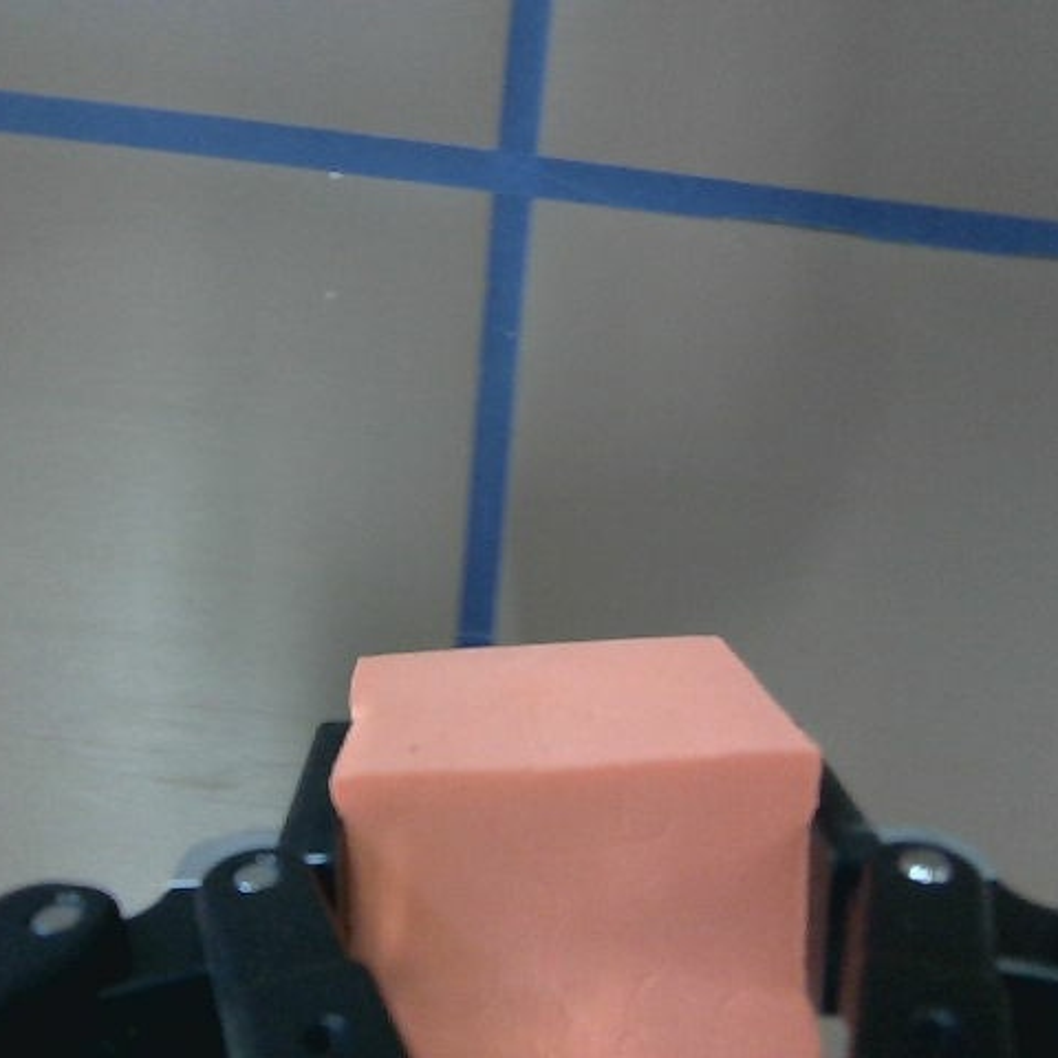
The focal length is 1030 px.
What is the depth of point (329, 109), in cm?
25.7
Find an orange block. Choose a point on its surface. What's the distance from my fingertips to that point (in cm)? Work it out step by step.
Where the fingertips would meet: pixel (559, 776), depth ≈ 15.9 cm
Orange block: pixel (578, 816), depth ≈ 12.9 cm
Forward = object depth - fingertip depth = 12.9 - 15.9 = -3.0 cm
Right of the fingertips ≈ 0.0 cm
Down from the fingertips ≈ -0.2 cm
Straight-line distance = sqrt(forward^2 + right^2 + down^2) = sqrt((-3.0)^2 + 0.0^2 + (-0.2)^2) = 3.0 cm
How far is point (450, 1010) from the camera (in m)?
0.13
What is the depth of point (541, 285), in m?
0.26
